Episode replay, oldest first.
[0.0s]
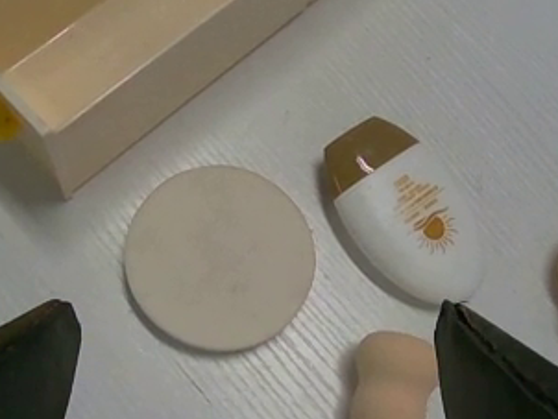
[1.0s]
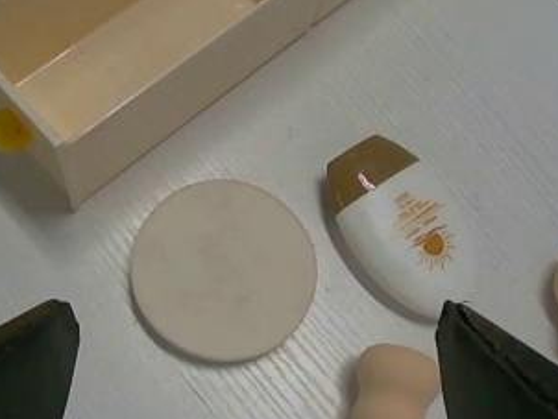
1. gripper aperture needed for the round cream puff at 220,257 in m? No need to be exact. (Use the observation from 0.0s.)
0.09
